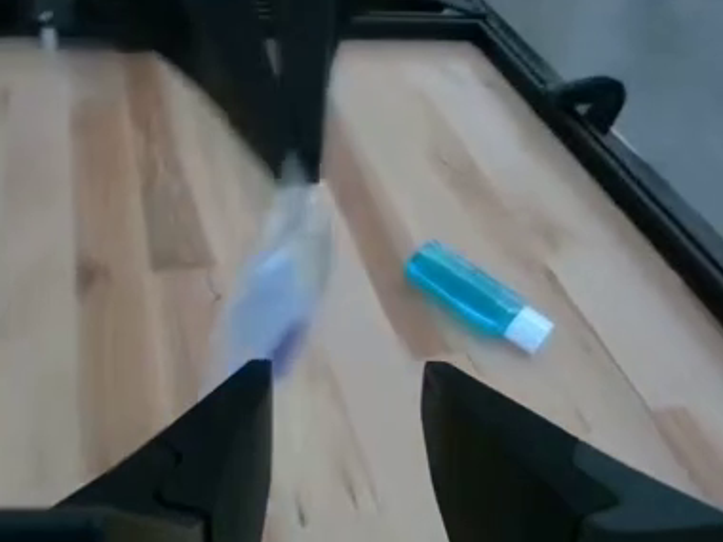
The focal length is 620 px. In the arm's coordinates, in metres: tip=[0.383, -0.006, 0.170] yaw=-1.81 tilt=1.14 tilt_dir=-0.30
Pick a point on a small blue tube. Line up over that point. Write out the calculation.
Small blue tube: at (489, 307)
Where the gripper would land: below the image
Gap right in the image ~ 0.129 m
Gap up in the image ~ 0.182 m
Image right, in the arm's axes = (cos(yaw), sin(yaw)) = (cos(-1.81), sin(-1.81)) = (-0.237, -0.972)
Image up, in the arm's axes = (-sin(yaw), cos(yaw)) = (0.972, -0.237)
Move = gap right * image right + gap up * image up = 0.129 * (-0.237, -0.972) + 0.182 * (0.972, -0.237) = (0.146, -0.169) m
Target = tip + move = (0.383, -0.006) + (0.146, -0.169) = (0.529, -0.175) m
Distance to move = sqrt(0.146**2 + (-0.169)**2) = 0.223 m
Lined up before the move (within 0.02 m)? 0.223 >= 0.02, so no
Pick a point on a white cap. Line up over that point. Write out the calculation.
White cap: at (527, 331)
Where the gripper would land: below the image
Gap right in the image ~ 0.149 m
Gap up in the image ~ 0.166 m
Image right, in the arm's axes = (cos(yaw), sin(yaw)) = (cos(-1.81), sin(-1.81)) = (-0.237, -0.972)
Image up, in the arm's axes = (-sin(yaw), cos(yaw)) = (0.972, -0.237)
Move = gap right * image right + gap up * image up = 0.149 * (-0.237, -0.972) + 0.166 * (0.972, -0.237) = (0.126, -0.184) m
Target = tip + move = (0.383, -0.006) + (0.126, -0.184) = (0.509, -0.190) m
Distance to move = sqrt(0.126**2 + (-0.184)**2) = 0.223 m
Lined up before the move (within 0.02 m)? 0.223 >= 0.02, so no
